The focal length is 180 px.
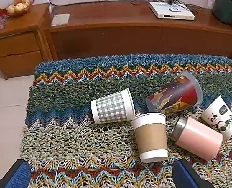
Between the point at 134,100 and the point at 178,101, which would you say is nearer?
the point at 178,101

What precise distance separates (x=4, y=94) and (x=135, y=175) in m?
1.335

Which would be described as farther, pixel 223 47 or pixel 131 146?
pixel 223 47

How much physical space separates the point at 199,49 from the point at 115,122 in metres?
1.346

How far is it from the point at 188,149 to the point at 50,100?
34.5 cm

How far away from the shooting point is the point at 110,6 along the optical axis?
137.7 centimetres

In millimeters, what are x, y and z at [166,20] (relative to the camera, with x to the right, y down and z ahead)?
(387, -557, 1252)

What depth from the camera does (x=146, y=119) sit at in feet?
1.097

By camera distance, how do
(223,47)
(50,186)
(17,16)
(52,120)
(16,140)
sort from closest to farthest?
1. (50,186)
2. (52,120)
3. (16,140)
4. (17,16)
5. (223,47)

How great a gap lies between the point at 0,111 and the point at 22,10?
30.62 inches

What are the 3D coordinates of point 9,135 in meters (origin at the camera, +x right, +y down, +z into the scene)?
(-0.721, 0.271, 1.057)

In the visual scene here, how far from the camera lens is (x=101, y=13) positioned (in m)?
1.306

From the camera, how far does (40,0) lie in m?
1.255

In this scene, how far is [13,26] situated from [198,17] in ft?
4.743

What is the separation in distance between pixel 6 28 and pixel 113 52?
33.06 inches

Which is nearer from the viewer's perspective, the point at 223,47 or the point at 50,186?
the point at 50,186

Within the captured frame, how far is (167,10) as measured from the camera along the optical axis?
128.0cm

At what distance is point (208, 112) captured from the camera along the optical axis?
0.364 meters

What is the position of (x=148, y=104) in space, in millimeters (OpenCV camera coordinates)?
(72, 23, 396)

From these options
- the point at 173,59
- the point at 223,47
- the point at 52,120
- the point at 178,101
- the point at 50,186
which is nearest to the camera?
the point at 50,186

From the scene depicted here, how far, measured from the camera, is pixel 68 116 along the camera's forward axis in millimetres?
412

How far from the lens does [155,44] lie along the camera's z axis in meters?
1.379

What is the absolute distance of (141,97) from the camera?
0.447 meters
